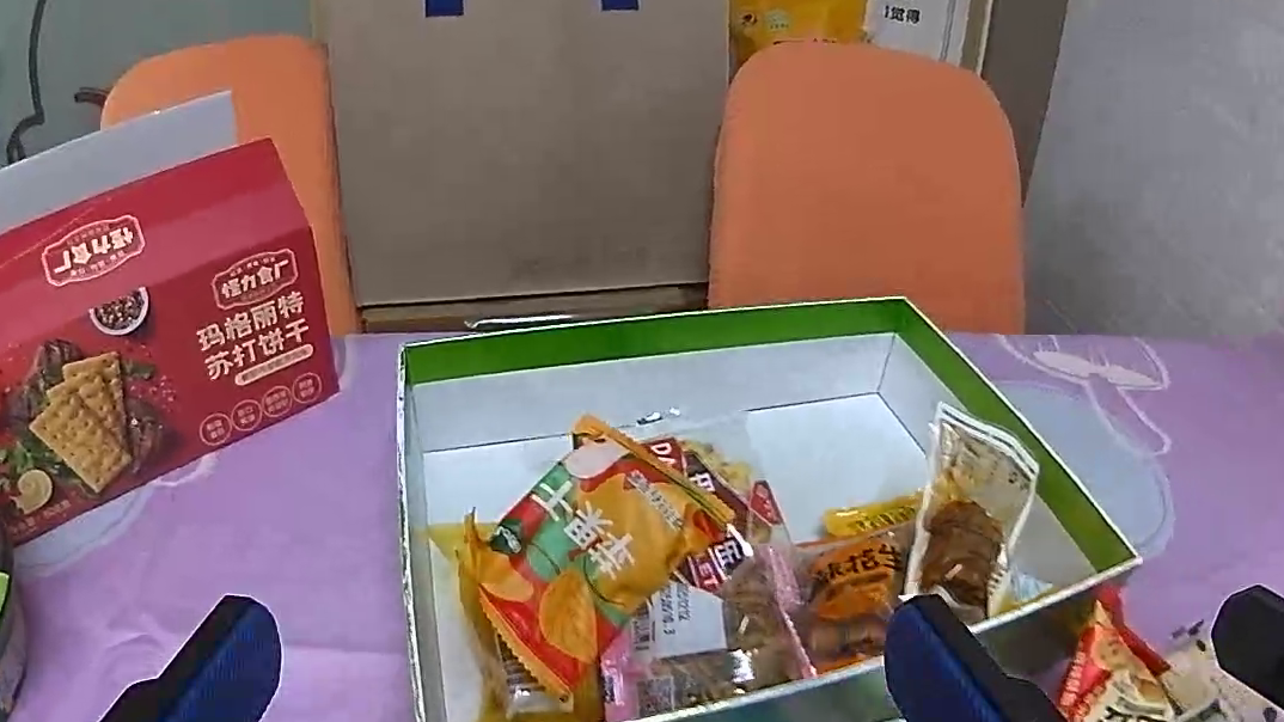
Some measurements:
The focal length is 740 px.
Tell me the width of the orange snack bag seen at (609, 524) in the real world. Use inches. 2.2 inches
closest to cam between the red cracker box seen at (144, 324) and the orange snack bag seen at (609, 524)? The orange snack bag
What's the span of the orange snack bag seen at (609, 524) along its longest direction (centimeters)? 8.3 centimeters
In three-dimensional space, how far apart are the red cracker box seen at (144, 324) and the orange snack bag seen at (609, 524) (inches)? 9.8 inches
